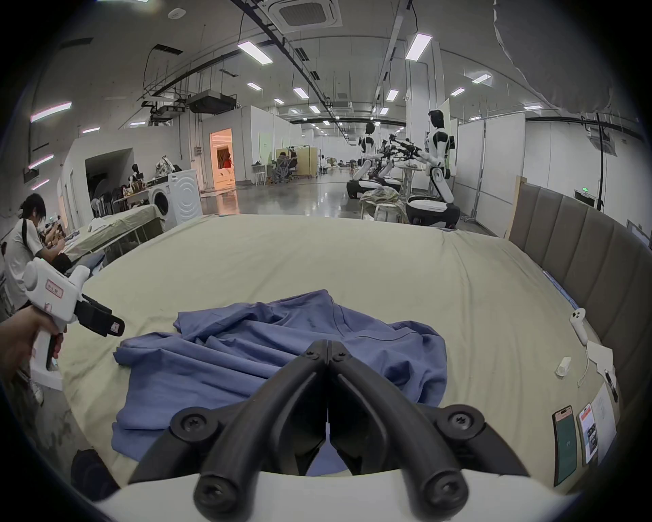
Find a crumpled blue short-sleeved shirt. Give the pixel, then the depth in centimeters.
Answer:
(246, 353), 26.0 centimeters

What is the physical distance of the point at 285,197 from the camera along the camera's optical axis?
427.3 cm

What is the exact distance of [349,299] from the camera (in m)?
0.414

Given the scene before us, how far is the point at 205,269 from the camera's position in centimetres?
51.2

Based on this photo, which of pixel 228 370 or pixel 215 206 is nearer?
pixel 228 370

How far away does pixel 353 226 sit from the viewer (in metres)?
0.845

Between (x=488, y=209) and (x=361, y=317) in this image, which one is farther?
(x=488, y=209)

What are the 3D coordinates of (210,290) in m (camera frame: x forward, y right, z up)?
(0.428, -0.292, -0.072)

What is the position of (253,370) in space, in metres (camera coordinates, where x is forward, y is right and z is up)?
(0.230, -0.101, -0.152)

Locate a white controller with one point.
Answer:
(579, 325)

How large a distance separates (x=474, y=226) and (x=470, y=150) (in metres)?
1.426

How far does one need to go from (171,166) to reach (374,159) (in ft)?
11.518

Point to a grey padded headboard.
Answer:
[581,253]

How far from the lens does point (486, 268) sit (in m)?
0.519

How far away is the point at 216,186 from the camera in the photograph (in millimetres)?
6214

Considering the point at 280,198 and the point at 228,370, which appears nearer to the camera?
the point at 228,370

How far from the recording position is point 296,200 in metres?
3.922

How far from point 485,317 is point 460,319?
0.077 m

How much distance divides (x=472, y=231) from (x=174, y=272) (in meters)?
3.198

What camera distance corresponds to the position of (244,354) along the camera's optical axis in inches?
10.18
